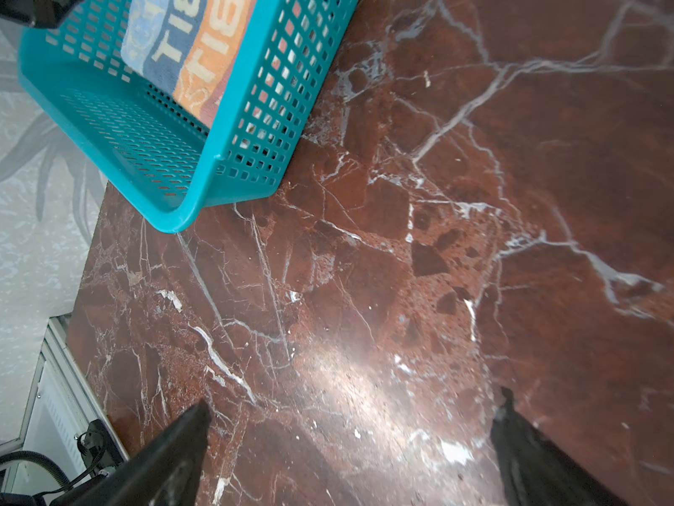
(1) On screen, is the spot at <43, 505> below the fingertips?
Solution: Yes.
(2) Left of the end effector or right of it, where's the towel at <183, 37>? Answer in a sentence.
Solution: Measured against the claw, the towel at <183, 37> lies left.
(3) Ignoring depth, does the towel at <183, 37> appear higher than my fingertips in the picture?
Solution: Yes.
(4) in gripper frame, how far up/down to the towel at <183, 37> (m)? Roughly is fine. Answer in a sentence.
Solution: The up/down offset of the towel at <183, 37> from the tool axis, in gripper coordinates, is 0.14 meters up.
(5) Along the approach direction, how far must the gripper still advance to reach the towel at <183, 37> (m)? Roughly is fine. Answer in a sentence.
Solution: Measured along the approach axis, the fingertips are short of the towel at <183, 37> by 0.29 meters.
